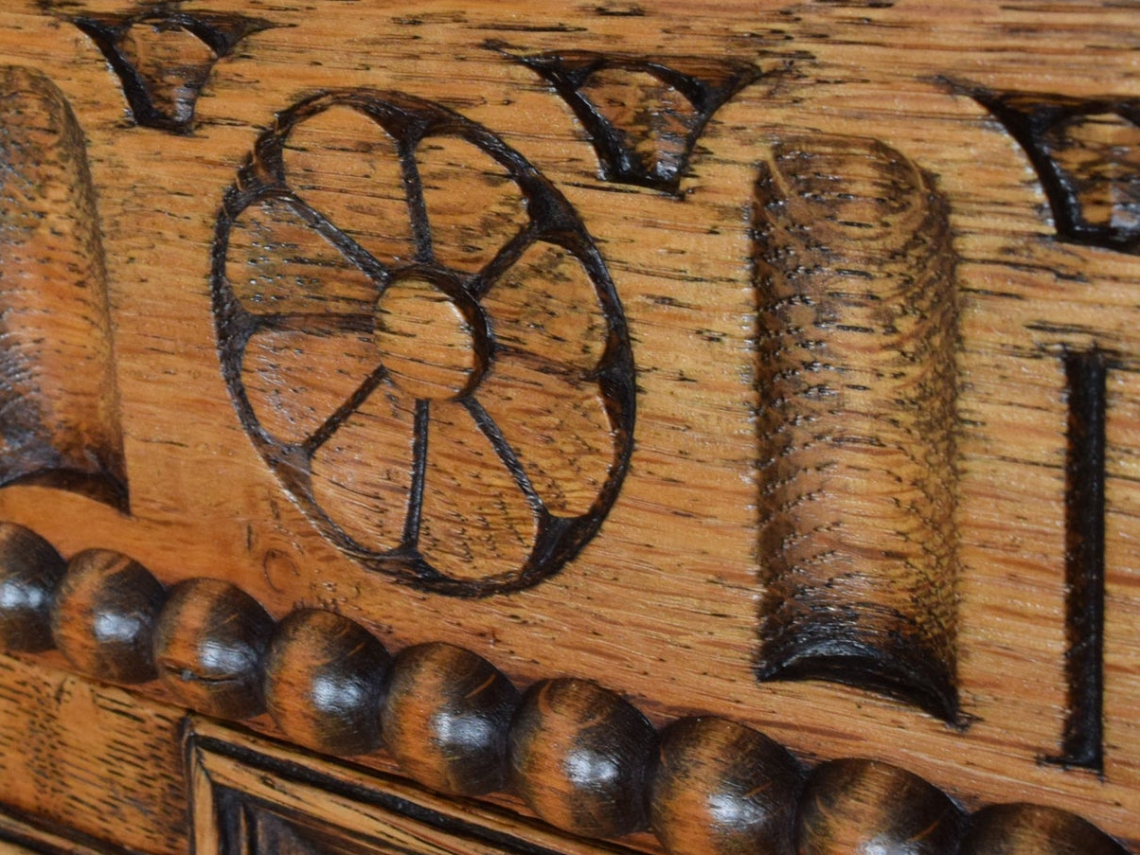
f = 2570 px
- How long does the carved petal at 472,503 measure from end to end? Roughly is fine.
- 14 millimetres
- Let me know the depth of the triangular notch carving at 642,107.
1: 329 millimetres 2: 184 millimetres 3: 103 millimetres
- 2: 184 millimetres
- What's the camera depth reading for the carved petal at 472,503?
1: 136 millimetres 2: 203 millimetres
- 2: 203 millimetres
